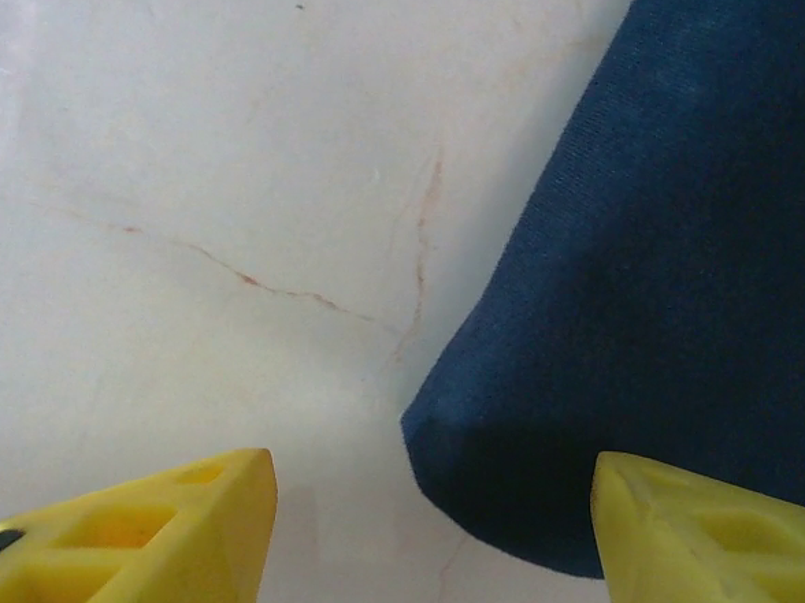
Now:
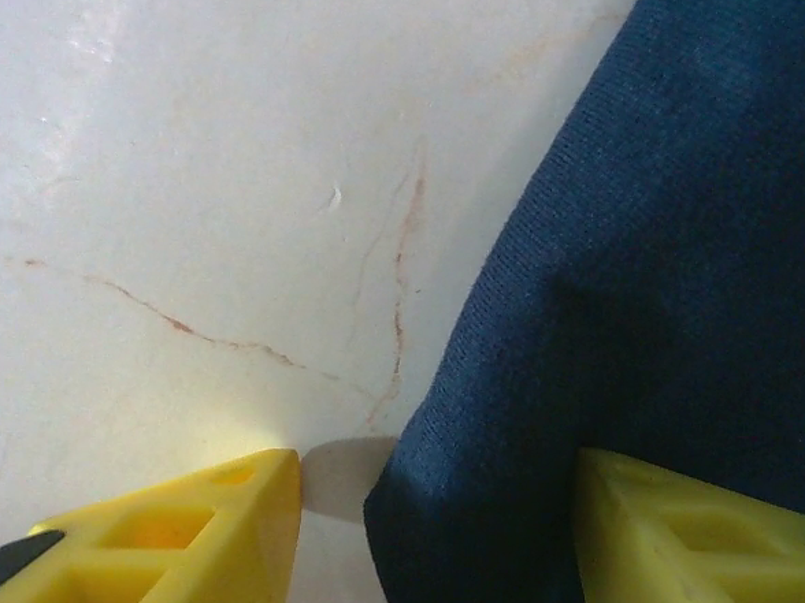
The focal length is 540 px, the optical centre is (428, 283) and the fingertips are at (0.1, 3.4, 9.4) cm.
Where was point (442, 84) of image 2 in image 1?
[455, 90]
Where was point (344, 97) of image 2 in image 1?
[383, 99]
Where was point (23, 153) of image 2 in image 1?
[131, 141]
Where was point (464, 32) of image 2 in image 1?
[471, 52]
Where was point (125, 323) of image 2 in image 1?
[203, 279]
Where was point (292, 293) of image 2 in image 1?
[338, 250]
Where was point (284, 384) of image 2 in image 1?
[328, 326]
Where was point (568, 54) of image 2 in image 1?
[548, 70]
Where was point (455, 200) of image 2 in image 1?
[465, 178]
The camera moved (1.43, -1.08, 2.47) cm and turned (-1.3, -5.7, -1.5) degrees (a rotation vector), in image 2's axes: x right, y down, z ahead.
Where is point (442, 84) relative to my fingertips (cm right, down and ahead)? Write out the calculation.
Same point in image 1: (455, 90)
Lens distortion: small
Without the rotation = (455, 90) rotated by (1.3, 5.7, 1.5) degrees = (515, 75)
Shift in x = 515 − 442 = 73 px
Pixels from centre = 515 − 428 = 87 px
Depth = (focal length × move right − pixels from centre × move ahead) ÷ shift = (540 × 1.43 − 87 × 2.47) ÷ 73 = (772.2 − 214.89) ÷ 73 = 557.31 ÷ 73 = 7.6 cm
Right of the camera = (x − centre x) × depth ÷ focal length = (442 − 428) × 7.6 ÷ 540 = 0.2 cm
Down from the camera = (y − centre y) × depth ÷ focal length = (84 − 283) × 7.6 ÷ 540 = -2.8 cm
Offset = (right, down, depth) − fingertips = (0.2, -2.8, 7.6) − (0.1, 3.4, 9.4) = (0.1, -6.2, -1.8) cm
Is that point where the fingertips would close? no
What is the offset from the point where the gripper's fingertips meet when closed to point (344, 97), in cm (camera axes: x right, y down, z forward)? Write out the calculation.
Same point in image 1: (383, 99)
Lens distortion: small
Without the rotation = (383, 99) rotated by (1.3, 5.7, 1.5) degrees = (442, 85)
Shift in x = 442 − 344 = 98 px
Pixels from centre = 442 − 428 = 14 px
Depth = (focal length × move right − pixels from centre × move ahead) ÷ shift = (540 × 1.43 − 14 × 2.47) ÷ 98 = (772.2 − 34.58) ÷ 98 = 737.62 ÷ 98 = 7.5 cm
Right of the camera = (x − centre x) × depth ÷ focal length = (344 − 428) × 7.5 ÷ 540 = -1.2 cm
Down from the camera = (y − centre y) × depth ÷ focal length = (97 − 283) × 7.5 ÷ 540 = -2.6 cm
Offset = (right, down, depth) − fingertips = (-1.2, -2.6, 7.5) − (0.1, 3.4, 9.4) = (-1.3, -6.0, -1.9) cm
Is that point where the fingertips would close? no
